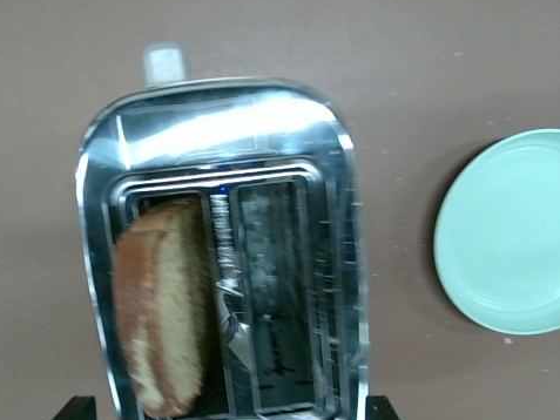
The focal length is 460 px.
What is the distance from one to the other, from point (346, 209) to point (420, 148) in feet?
0.709

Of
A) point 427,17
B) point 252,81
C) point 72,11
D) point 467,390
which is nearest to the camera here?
point 252,81

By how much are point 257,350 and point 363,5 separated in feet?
1.025

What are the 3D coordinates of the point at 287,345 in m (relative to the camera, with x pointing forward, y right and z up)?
(0.262, 0.004, -0.079)

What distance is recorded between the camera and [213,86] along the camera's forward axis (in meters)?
0.235

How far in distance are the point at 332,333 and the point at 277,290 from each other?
0.040 meters

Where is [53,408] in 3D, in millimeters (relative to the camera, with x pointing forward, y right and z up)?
(431, -226, -198)

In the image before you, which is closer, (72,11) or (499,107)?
(72,11)

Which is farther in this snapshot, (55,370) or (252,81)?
(55,370)

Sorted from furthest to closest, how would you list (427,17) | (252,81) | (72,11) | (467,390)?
(467,390), (427,17), (72,11), (252,81)

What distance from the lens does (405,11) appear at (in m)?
0.415

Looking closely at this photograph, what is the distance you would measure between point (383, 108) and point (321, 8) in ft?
0.338

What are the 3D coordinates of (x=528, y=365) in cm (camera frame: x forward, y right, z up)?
(48.2, 26.4, -16.5)

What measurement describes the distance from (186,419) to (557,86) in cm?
43.4

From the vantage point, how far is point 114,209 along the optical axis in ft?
0.773

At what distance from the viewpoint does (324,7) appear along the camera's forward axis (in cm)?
40.6

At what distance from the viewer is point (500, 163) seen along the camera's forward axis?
0.431 meters

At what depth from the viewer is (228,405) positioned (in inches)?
10.27

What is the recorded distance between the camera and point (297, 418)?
26.6cm

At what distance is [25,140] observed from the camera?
0.393 m

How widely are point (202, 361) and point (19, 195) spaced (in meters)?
0.259

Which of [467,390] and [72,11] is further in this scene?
[467,390]

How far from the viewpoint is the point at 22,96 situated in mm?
388
